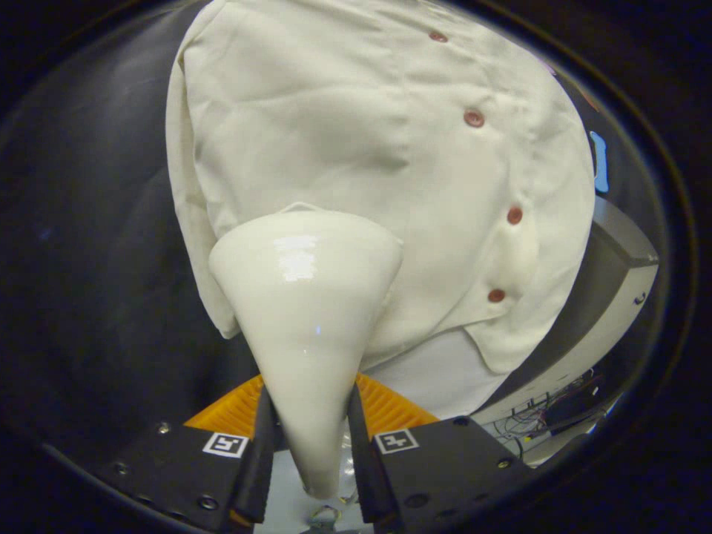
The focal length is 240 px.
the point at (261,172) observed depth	0.147 meters
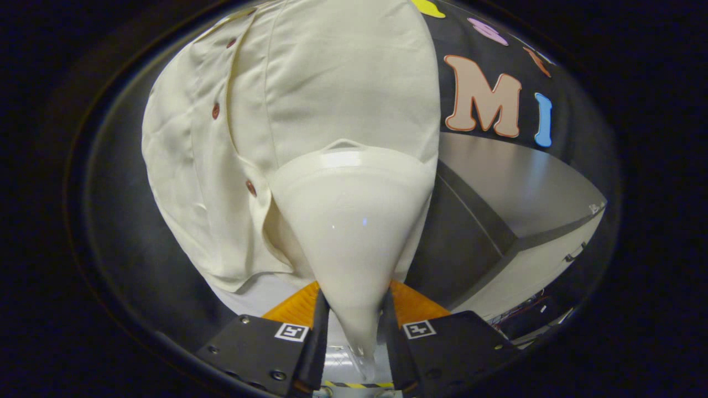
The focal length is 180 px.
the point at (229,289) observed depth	0.205 meters
